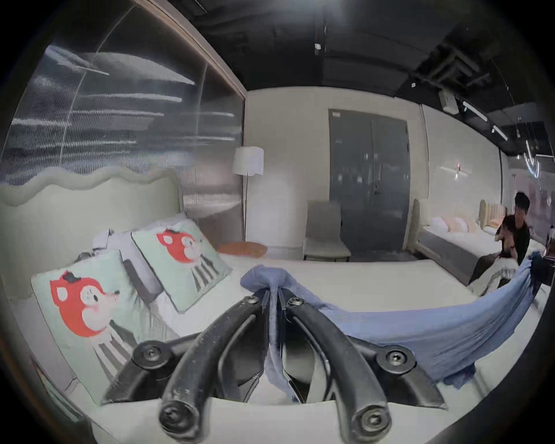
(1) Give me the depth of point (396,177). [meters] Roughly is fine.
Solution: 2.19 meters.
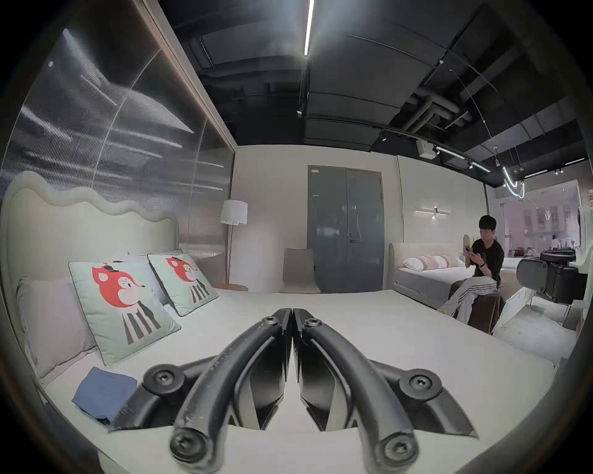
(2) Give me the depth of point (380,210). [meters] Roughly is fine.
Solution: 3.05 meters.
